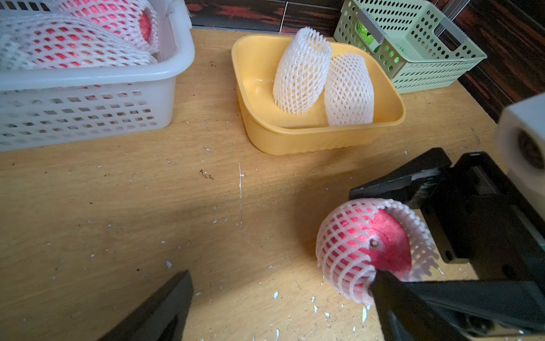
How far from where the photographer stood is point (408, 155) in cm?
34.0

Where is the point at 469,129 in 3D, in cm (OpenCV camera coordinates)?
(43.5, -9.4, 43.6)

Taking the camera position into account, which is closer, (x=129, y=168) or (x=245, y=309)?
(x=245, y=309)

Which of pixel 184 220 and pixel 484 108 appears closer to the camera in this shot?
pixel 184 220

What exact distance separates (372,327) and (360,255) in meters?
0.13

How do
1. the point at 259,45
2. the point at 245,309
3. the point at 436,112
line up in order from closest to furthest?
the point at 245,309, the point at 259,45, the point at 436,112

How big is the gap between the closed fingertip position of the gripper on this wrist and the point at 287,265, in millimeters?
120

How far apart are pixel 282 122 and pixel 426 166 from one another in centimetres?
18.9

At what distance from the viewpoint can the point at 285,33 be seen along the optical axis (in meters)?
0.43

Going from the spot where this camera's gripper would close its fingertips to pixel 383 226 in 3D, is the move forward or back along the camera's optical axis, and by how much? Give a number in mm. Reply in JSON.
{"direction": "forward", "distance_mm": 46}

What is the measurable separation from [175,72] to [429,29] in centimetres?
65.5

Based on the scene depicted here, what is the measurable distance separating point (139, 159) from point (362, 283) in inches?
9.59

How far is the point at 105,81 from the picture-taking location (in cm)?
13.1

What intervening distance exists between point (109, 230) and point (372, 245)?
0.756 ft

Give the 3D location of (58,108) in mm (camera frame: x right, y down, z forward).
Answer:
(-174, -47, 150)

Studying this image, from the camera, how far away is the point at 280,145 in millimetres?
234

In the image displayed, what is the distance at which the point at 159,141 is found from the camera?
23.0 cm

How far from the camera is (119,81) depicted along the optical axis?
13.4 centimetres

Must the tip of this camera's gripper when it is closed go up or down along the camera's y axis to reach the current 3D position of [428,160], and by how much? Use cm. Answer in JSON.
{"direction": "up", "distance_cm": 5.9}

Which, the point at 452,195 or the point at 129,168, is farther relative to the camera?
the point at 129,168

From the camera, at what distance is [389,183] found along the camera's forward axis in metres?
0.15

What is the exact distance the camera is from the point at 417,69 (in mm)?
353

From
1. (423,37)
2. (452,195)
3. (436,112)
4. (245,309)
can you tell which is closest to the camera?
(452,195)

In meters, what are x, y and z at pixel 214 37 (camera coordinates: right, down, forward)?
(-0.115, -0.225, 0.339)

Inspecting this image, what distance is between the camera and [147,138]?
8.93 inches

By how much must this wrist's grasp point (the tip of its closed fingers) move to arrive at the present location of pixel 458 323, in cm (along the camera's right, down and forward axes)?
(10.5, 3.2, 1.6)

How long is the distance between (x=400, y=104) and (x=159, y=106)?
1.053ft
